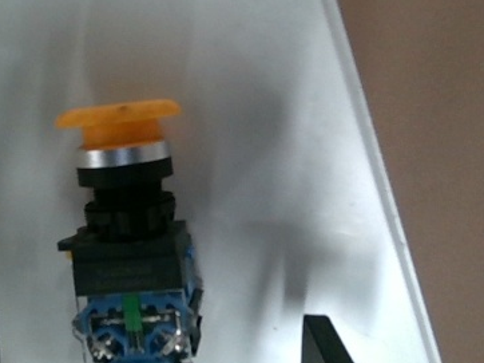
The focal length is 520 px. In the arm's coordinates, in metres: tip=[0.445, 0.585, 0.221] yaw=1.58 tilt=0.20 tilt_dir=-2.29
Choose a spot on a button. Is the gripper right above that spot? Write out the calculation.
Button: at (130, 244)
Spot straight below the gripper: (155, 327)
Gap right in the image ≈ -0.005 m
Gap up in the image ≈ 0.028 m
Image right, in the arm's axes = (cos(yaw), sin(yaw)) = (cos(1.58), sin(1.58)) = (-0.009, 1.000)
Image up, in the arm's axes = (-sin(yaw), cos(yaw)) = (-1.000, -0.009)
Move = gap right * image right + gap up * image up = -0.005 * (-0.009, 1.000) + 0.028 * (-1.000, -0.009) = (-0.028, -0.005) m
New position = tip + move = (0.445, 0.585) + (-0.028, -0.005) = (0.417, 0.580) m
Distance to move = sqrt((-0.028)^2 + (-0.005)^2) = 0.028 m
Lined up (within 0.02 m)? 0.028 >= 0.02, so no
